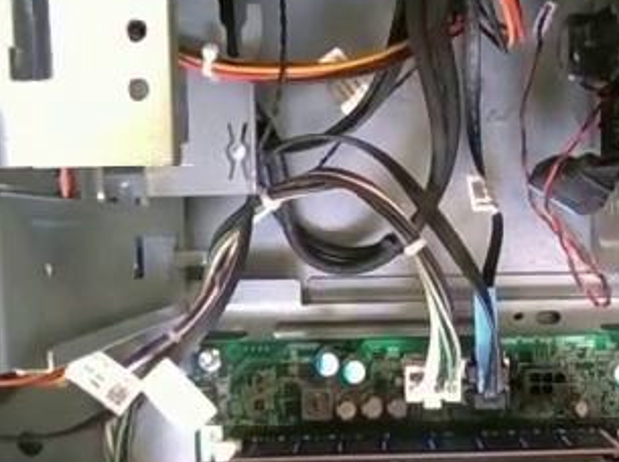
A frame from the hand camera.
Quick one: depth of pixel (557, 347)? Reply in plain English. Pixel (557, 347) appears at a camera distance of 285 mm.
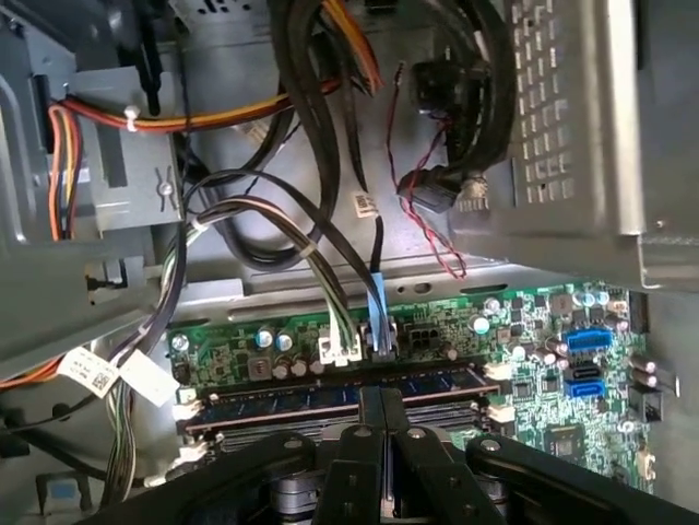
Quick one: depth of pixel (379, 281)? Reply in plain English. Pixel (379, 281) appears at a camera distance of 202 mm.
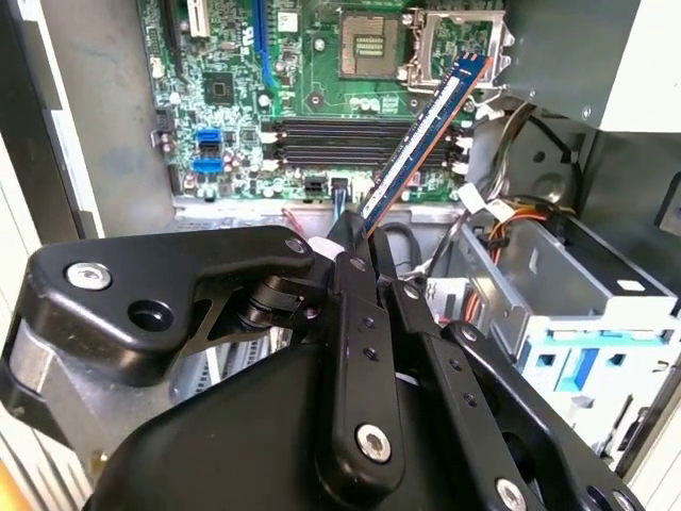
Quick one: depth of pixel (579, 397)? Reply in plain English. Pixel (579, 397) appears at a camera distance of 283 mm.
